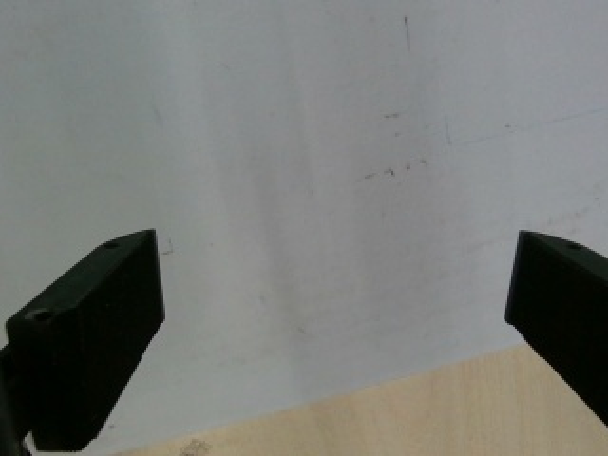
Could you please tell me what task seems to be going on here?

The gripper is open above a mostly bare surface, but no specific task is clear.

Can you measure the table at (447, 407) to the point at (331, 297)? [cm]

I'd say 11.1cm.

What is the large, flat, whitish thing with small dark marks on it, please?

A white sheet, possibly paper

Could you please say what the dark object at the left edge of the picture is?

A black gripper finger

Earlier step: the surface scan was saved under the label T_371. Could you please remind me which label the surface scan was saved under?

T_371

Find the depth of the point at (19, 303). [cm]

The depth is 19.8cm.

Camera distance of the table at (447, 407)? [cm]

It's 25.7cm away.

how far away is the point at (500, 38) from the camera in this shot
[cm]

It's 20.7cm away.

